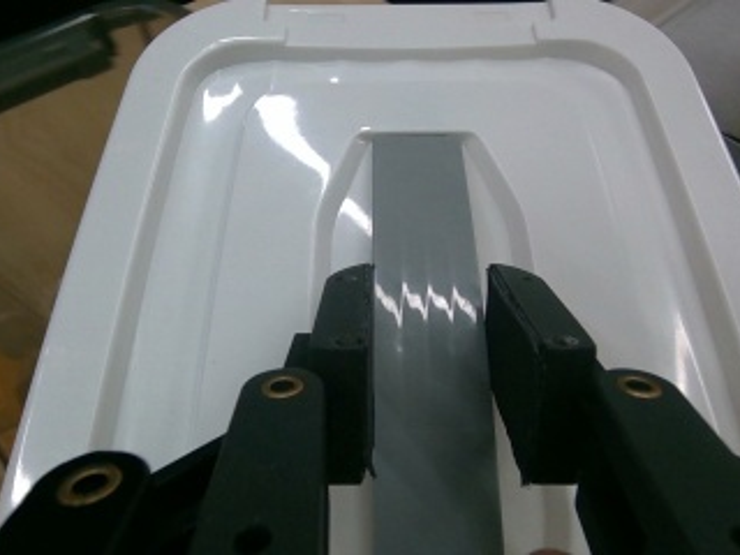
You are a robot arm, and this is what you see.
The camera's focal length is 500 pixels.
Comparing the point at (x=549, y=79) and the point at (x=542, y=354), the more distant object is the point at (x=549, y=79).
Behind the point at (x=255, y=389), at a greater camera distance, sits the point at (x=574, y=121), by 10.7 centimetres.
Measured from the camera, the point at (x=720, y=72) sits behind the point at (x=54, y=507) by 143.8 centimetres.
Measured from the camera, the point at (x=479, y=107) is 18.0 centimetres away.
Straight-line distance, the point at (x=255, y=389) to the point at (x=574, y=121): 15.6 centimetres.
